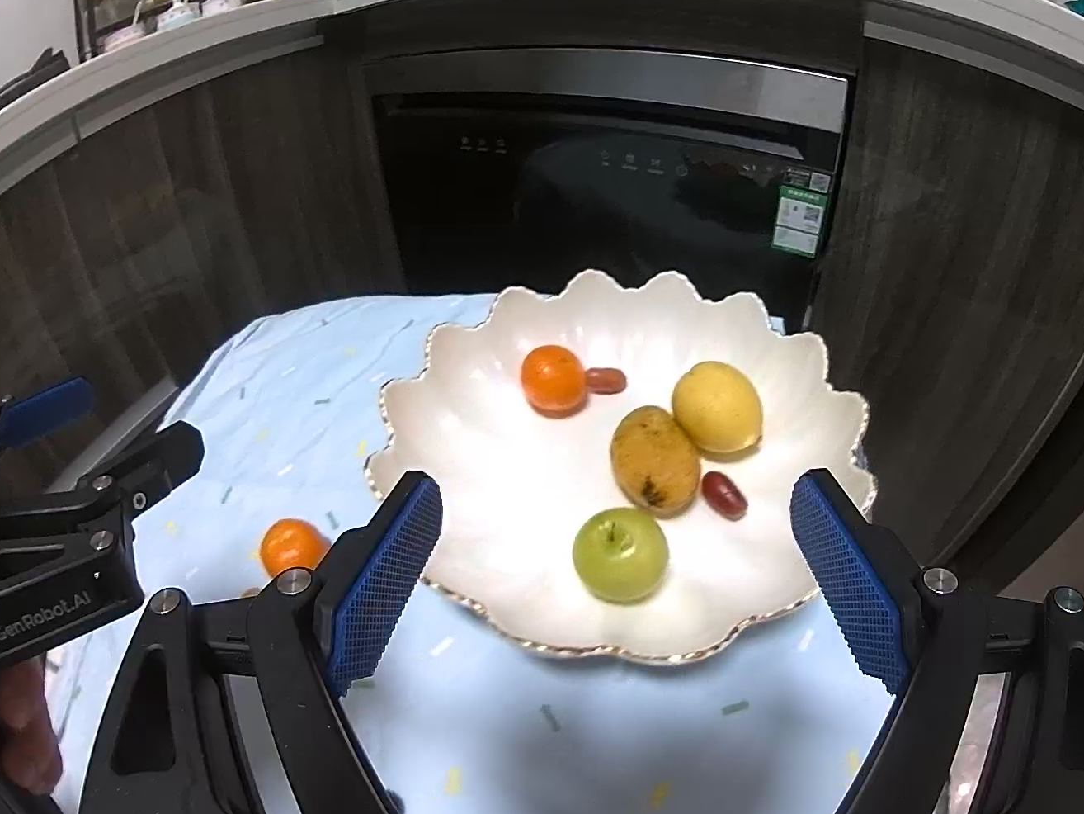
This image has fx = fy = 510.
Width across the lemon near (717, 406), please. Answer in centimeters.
5.0cm
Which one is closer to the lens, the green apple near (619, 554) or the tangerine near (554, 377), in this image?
the green apple
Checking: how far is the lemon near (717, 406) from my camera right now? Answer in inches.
11.6in
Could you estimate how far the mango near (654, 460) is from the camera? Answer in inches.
10.9in
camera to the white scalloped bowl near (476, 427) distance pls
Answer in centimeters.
32.9cm
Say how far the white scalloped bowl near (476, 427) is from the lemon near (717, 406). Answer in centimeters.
15.8cm
